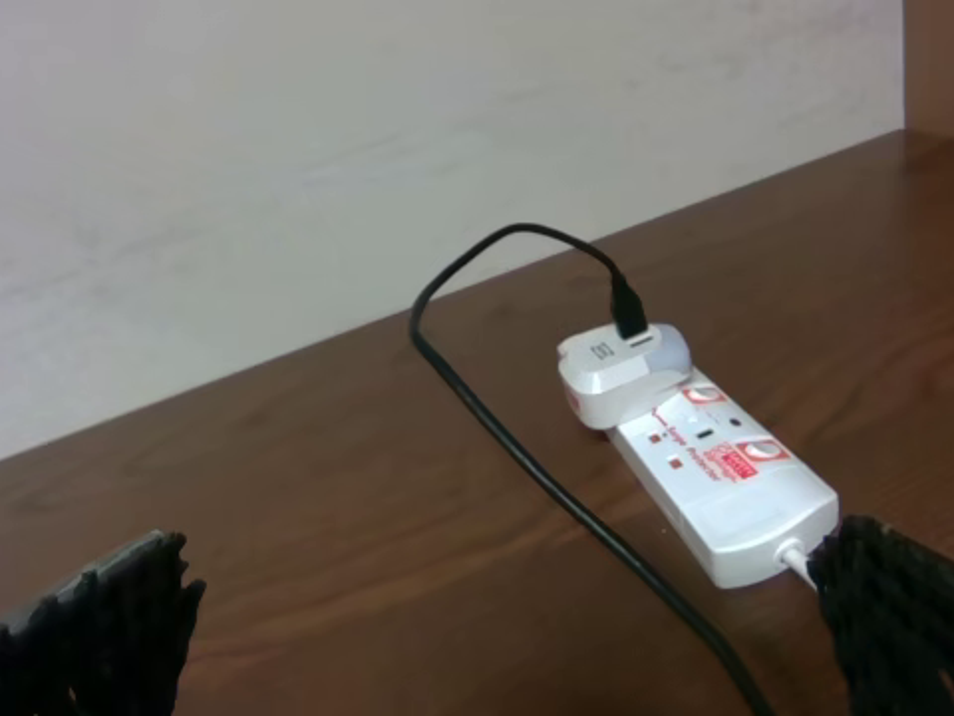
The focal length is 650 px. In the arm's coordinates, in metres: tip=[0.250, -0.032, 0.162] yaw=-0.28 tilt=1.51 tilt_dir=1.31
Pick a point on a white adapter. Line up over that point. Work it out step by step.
White adapter: pixel (609, 368)
Going straight down, the gripper lands: below the image
Error right in the image ≈ 0.033 m
Error up in the image ≈ 0.234 m
Image right, in the arm's axes = (cos(yaw), sin(yaw)) = (cos(-0.28), sin(-0.28)) = (0.961, -0.276)
Image up, in the arm's axes = (-sin(yaw), cos(yaw)) = (0.276, 0.961)
Move = error right · image right + error up · image up = 0.033 · (0.961, -0.276) + 0.234 · (0.276, 0.961) = (0.096, 0.216) m
New position = tip + move = (0.250, -0.032) + (0.096, 0.216) = (0.346, 0.184) m
Distance to move = √(0.096² + 0.216²) = 0.236 m
Lined up already (within 0.02 m)? 0.236 ≥ 0.02, so no
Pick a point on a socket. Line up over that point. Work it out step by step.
Socket: pixel (720, 468)
Going straight down, the gripper lands: below the image
Error right in the image ≈ 0.070 m
Error up in the image ≈ 0.174 m
Image right, in the arm's axes = (cos(yaw), sin(yaw)) = (cos(-0.28), sin(-0.28)) = (0.961, -0.276)
Image up, in the arm's axes = (-sin(yaw), cos(yaw)) = (0.276, 0.961)
Move = error right · image right + error up · image up = 0.070 · (0.961, -0.276) + 0.174 · (0.276, 0.961) = (0.115, 0.148) m
New position = tip + move = (0.250, -0.032) + (0.115, 0.148) = (0.365, 0.116) m
Distance to move = √(0.115² + 0.148²) = 0.187 m
Lined up already (within 0.02 m)? 0.187 ≥ 0.02, so no
